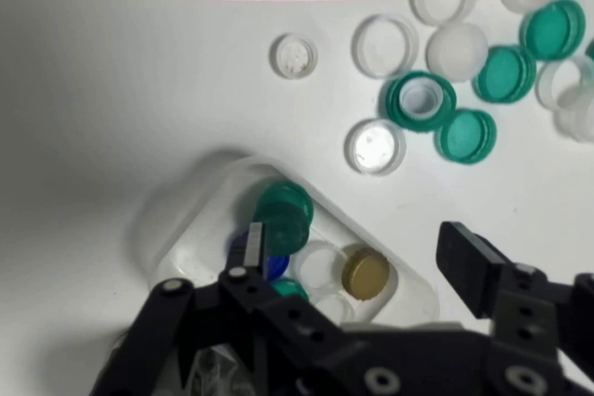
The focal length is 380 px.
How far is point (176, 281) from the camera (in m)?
0.116
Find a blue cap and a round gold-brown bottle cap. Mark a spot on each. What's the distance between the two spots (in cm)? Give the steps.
Blue cap: pixel (277, 266), depth: about 27.1 cm
Round gold-brown bottle cap: pixel (367, 274), depth: about 28.4 cm
Offset in the image plane: about 6.8 cm
Depth offset = 28.4 - 27.1 = 1.3 cm
Straight-line distance = sqrt(offset in the image plane^2 + depth offset^2) = sqrt(6.8^2 + 1.3^2) = 6.9 cm
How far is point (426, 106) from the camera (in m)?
0.251
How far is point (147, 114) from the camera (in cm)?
24.3
